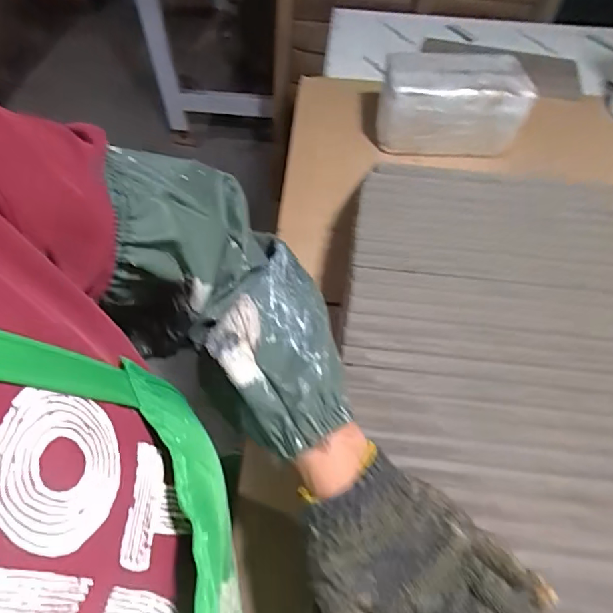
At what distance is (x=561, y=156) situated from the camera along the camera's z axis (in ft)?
2.27

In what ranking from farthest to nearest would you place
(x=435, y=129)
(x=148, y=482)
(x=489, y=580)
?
(x=435, y=129) > (x=489, y=580) > (x=148, y=482)

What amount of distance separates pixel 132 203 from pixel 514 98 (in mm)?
568

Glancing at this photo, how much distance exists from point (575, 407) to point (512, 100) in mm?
440

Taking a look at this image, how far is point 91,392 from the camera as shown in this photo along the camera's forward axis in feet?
0.61

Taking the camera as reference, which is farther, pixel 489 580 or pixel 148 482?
pixel 489 580

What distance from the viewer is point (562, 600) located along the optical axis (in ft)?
0.97

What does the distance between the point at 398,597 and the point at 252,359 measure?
0.532 feet

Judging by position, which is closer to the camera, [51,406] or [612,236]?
[51,406]

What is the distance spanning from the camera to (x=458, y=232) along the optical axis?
471 mm

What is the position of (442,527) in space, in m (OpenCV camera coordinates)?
(0.083, 0.136, 0.280)

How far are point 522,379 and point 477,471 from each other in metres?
0.09

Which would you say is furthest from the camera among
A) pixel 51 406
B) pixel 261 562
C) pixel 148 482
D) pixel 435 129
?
pixel 435 129

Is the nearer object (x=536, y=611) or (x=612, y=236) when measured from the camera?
(x=536, y=611)

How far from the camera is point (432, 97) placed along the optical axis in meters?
0.62

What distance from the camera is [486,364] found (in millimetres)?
394

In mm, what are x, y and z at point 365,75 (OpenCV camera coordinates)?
(115, -449, 889)

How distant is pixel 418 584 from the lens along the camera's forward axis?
0.857 ft

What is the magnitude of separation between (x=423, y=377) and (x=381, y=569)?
0.16 meters

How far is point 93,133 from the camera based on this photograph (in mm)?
247

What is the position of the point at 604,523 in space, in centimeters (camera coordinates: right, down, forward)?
(21.1, 15.3, 32.4)

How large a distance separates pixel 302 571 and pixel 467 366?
8.80 inches

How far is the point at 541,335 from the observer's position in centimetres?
40.9
